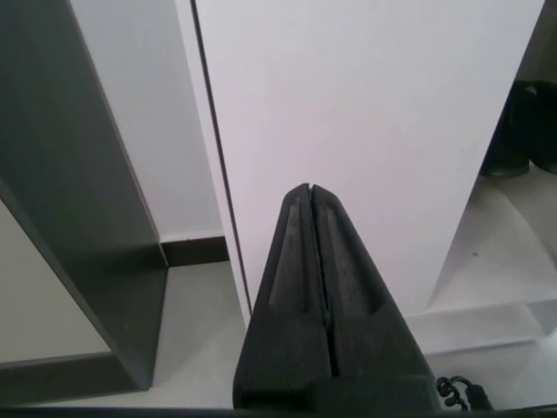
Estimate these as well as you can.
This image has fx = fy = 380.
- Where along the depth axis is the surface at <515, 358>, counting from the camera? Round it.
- 62 cm
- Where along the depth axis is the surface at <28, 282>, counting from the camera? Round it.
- 40 cm
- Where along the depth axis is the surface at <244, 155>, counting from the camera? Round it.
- 32 cm
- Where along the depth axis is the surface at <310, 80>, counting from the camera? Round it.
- 29 cm
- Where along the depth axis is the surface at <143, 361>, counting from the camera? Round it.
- 60 cm
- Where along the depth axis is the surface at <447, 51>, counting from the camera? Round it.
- 28 cm
